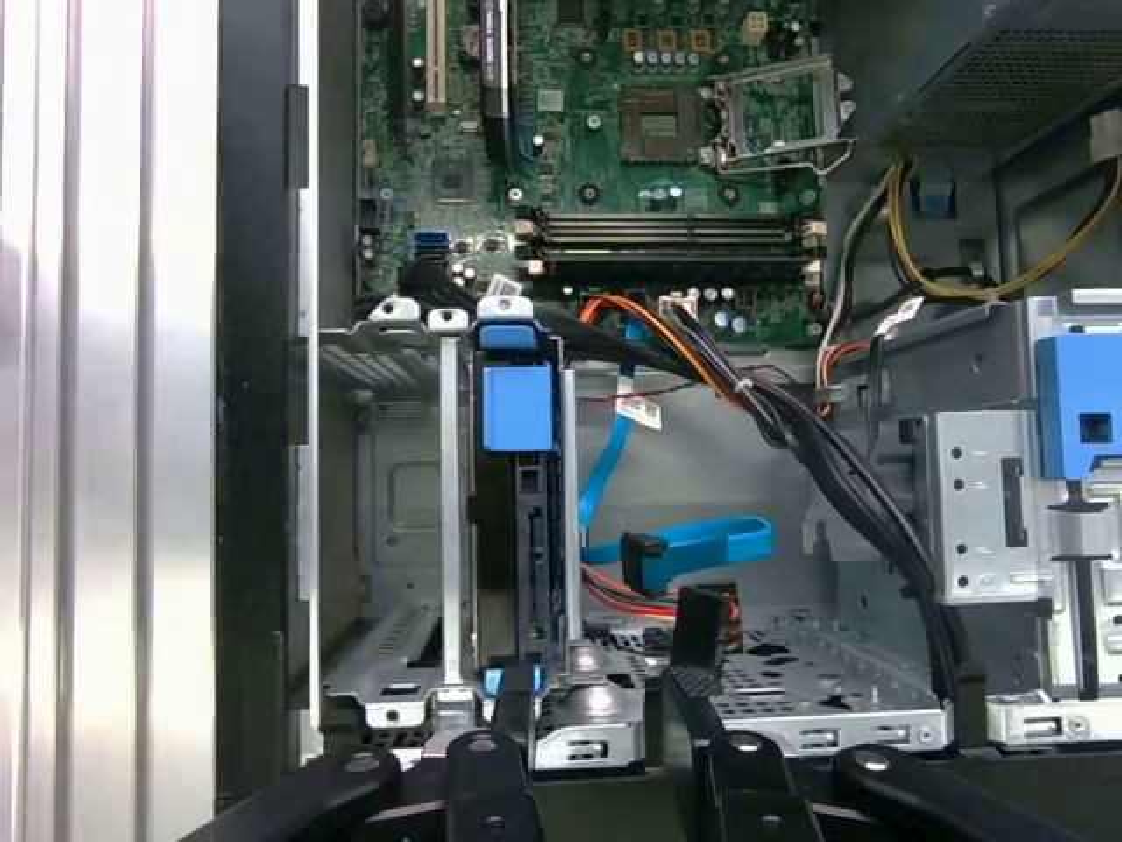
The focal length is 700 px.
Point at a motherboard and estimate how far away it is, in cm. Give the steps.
Location: (570, 149)
Opposite edges: (360, 173), (823, 173)
Size in pixels = 823 - 360 = 463 px
True size: about 24.4 cm
Distance = focal length * true size / size in pixels = 700 * 24.4 / 463 = 36.9 cm
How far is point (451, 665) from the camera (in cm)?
21.2
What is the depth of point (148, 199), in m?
0.370
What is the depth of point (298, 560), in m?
0.199
